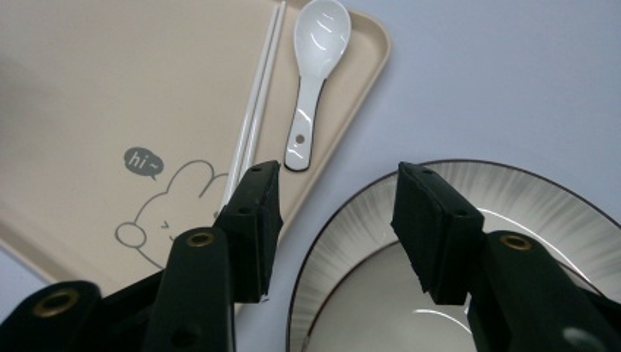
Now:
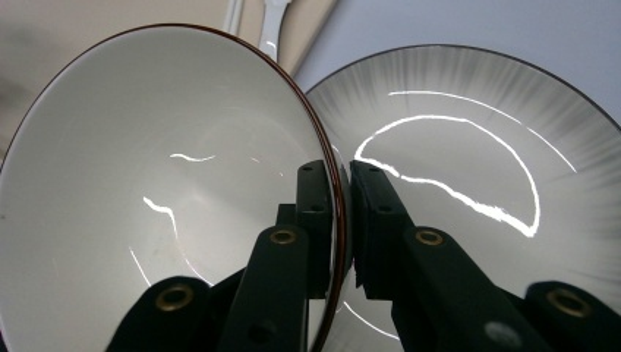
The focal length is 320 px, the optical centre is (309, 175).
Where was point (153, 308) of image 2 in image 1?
on the gripper
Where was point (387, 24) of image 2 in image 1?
[424, 113]
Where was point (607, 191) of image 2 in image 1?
out of view
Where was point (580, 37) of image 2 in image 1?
[611, 158]
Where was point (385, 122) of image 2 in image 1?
hidden
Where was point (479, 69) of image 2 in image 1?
[527, 192]
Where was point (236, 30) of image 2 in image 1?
[264, 95]
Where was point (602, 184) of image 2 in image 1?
out of view
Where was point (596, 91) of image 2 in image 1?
out of view
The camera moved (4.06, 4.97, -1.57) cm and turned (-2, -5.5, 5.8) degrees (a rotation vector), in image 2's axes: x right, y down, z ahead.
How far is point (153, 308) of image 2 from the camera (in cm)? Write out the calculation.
Same point in image 1: it moves with the camera, so can't triangulate
Depth ~ 5.4 cm
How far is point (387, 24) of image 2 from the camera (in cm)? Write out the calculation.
Same point in image 1: (424, 113)
Lens distortion: small
Without the rotation = (424, 113) rotated by (2, 5.5, -5.8) degrees = (453, 85)
Shift in x = 453 - 387 = 66 px
Pixels from centre = 453 - 309 = 144 px
Depth = (focal length * move right - pixels from centre * move ahead) / shift = (320 * 4.06 - 144 * (-1.57)) / 66 = (1299.2 - (-226.08)) / 66 = 1525.28 / 66 = 23.1 cm
